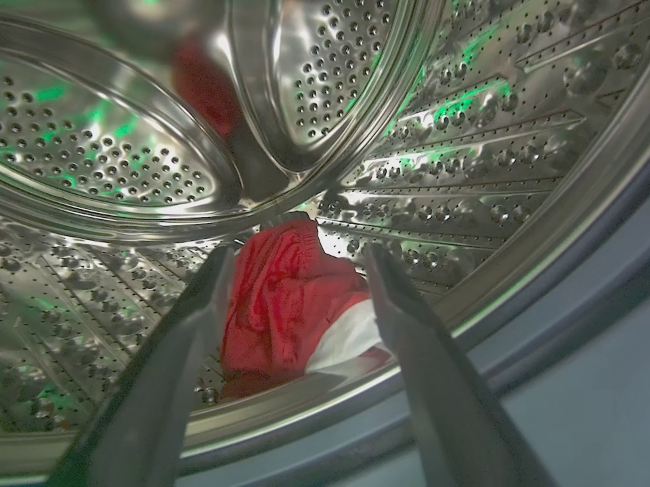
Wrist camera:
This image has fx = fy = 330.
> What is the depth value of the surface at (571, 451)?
12.6 cm
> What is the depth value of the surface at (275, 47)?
33.2 cm
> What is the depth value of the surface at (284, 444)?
17.3 cm
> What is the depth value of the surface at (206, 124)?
36.2 cm
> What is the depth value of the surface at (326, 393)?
18.9 cm
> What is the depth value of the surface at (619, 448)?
11.7 cm
